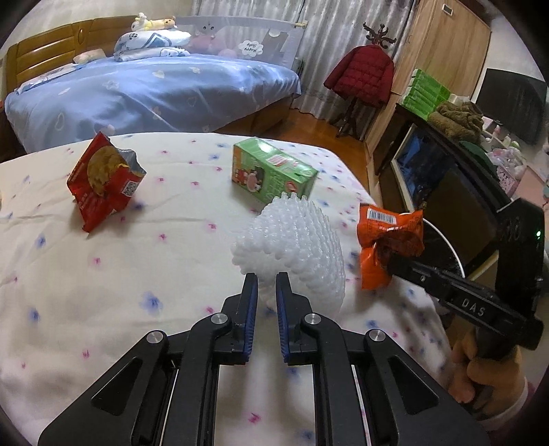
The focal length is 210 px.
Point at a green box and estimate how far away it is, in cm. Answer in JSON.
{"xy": [267, 172], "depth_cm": 19.1}
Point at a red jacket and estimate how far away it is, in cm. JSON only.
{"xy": [363, 74], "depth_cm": 149.1}
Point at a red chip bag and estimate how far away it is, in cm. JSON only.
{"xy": [384, 233], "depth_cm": 15.8}
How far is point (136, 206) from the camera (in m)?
0.17
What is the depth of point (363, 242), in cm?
16.8
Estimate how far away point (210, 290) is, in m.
0.14
